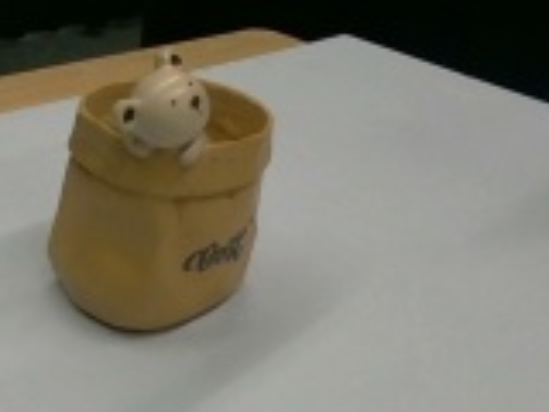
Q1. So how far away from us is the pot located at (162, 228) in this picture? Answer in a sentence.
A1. In camera coordinates, the pot located at (162, 228) has a depth of 26.3 centimeters.

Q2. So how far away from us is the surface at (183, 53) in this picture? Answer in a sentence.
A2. In camera coordinates, the surface at (183, 53) has a depth of 65.5 centimeters.

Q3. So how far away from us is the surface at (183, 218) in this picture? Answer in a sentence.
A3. In camera coordinates, the surface at (183, 218) has a depth of 26.4 centimeters.

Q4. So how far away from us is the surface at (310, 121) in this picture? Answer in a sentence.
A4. In camera coordinates, the surface at (310, 121) has a depth of 51.9 centimeters.

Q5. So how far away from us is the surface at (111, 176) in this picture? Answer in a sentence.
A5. In camera coordinates, the surface at (111, 176) has a depth of 25.8 centimeters.

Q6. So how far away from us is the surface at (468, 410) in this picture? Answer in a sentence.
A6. In camera coordinates, the surface at (468, 410) has a depth of 28.1 centimeters.

